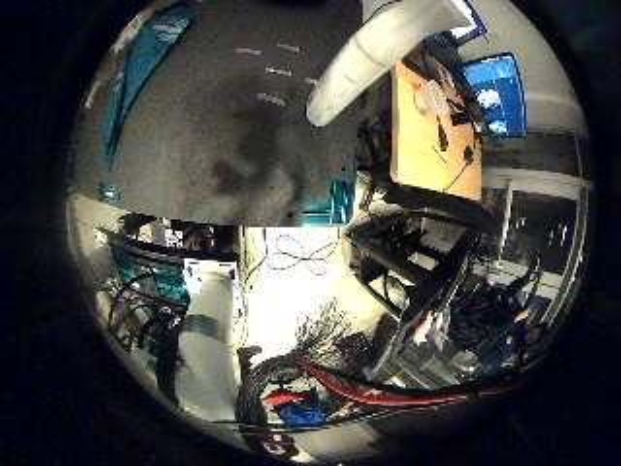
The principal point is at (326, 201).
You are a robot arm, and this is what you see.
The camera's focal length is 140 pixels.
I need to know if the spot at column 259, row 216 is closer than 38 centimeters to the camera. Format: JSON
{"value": true}
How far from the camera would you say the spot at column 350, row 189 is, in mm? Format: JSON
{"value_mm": 307}
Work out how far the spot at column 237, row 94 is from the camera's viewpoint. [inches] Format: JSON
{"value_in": 7.4}
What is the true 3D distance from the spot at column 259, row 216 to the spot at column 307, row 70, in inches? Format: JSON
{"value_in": 11.4}
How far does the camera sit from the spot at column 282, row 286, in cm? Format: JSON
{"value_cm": 116.6}
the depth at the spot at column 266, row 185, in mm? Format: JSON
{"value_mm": 227}
